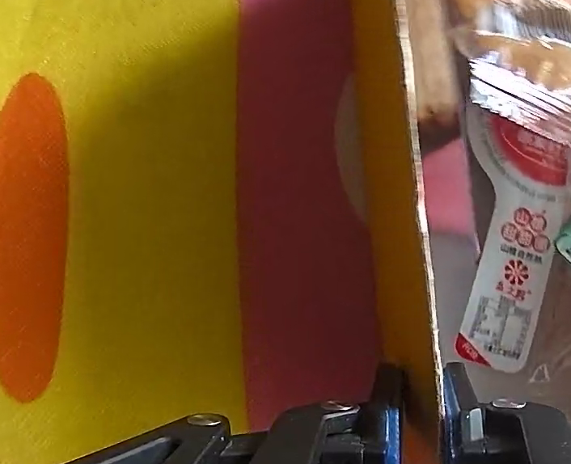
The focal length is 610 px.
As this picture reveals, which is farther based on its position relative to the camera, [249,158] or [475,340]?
[249,158]

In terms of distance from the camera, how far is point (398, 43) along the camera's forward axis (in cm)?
13.0

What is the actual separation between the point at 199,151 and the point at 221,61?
3.4cm

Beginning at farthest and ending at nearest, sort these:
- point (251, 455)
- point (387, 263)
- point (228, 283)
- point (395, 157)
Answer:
1. point (228, 283)
2. point (387, 263)
3. point (395, 157)
4. point (251, 455)

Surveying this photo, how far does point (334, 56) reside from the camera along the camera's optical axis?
8.30 inches

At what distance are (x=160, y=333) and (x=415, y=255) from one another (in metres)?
0.10

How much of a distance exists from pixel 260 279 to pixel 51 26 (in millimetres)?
125

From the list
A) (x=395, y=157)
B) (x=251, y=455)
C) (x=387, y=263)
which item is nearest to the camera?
(x=251, y=455)

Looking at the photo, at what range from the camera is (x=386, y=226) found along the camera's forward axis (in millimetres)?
162

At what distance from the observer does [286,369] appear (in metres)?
0.19

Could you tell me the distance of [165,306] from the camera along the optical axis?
7.51 inches

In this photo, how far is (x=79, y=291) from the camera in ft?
0.62

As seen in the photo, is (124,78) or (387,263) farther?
(124,78)

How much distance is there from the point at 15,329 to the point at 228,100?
0.346 feet

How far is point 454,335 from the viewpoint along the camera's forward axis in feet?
0.57

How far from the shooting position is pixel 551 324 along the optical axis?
0.16m

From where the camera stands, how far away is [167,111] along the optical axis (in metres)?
0.20

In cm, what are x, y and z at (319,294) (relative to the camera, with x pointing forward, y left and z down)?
(19.4, -1.1, 2.0)

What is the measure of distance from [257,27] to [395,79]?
96 mm

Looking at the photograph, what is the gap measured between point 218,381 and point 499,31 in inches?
5.26

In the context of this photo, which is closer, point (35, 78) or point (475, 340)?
point (475, 340)

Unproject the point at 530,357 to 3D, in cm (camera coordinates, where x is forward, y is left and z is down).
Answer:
(16.3, -7.0, 3.7)

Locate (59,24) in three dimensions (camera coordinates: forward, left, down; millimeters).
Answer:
(210, 89, -76)
